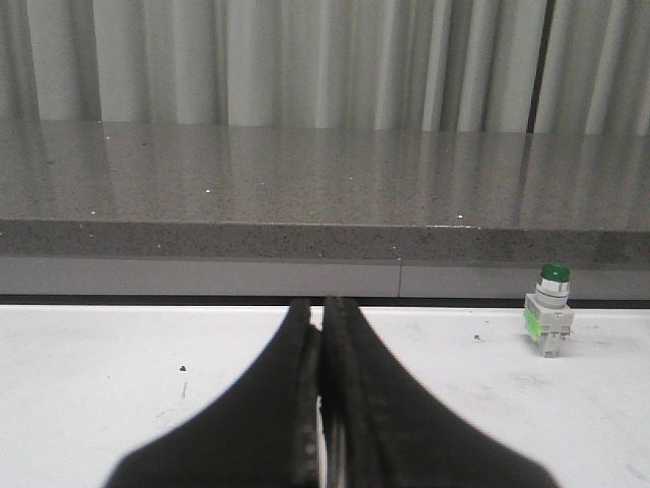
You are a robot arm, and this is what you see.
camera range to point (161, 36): 41in
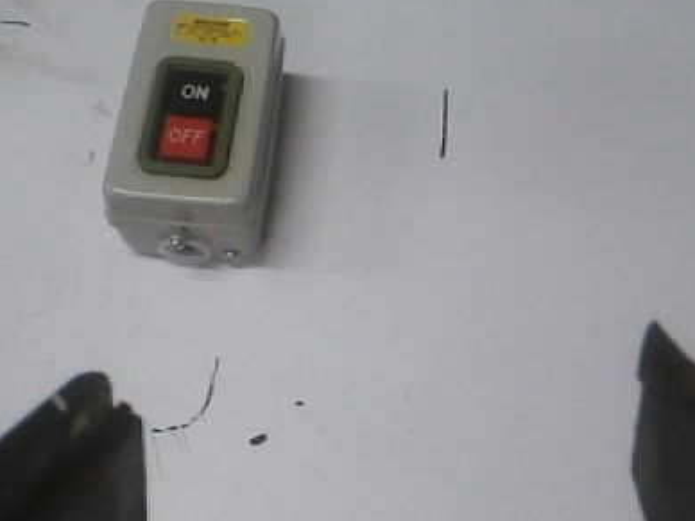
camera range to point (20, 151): 15in
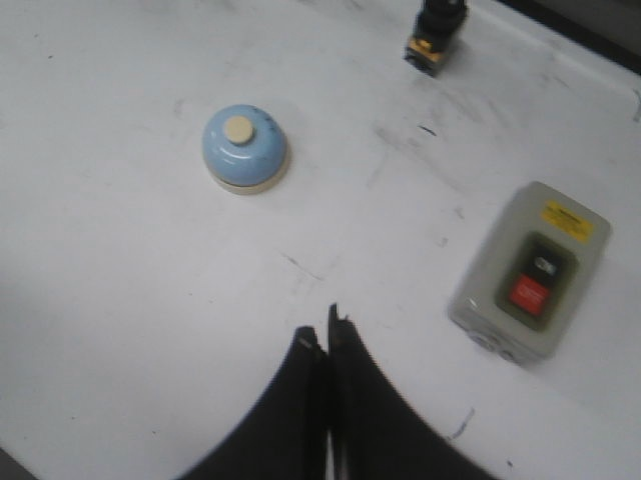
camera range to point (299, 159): 14in
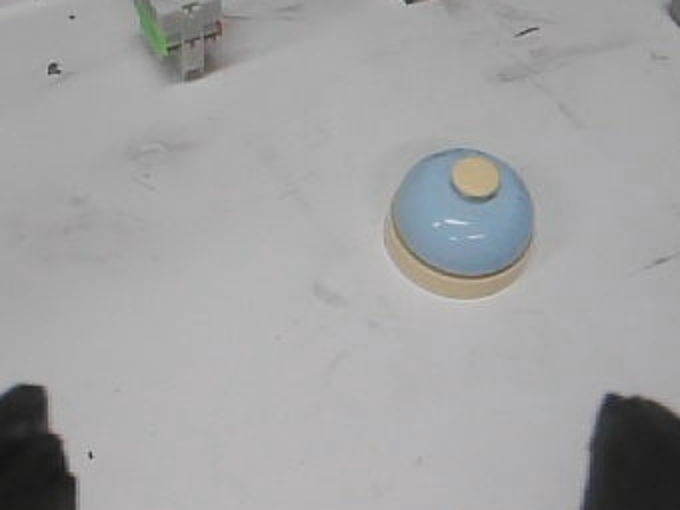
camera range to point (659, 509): 4in
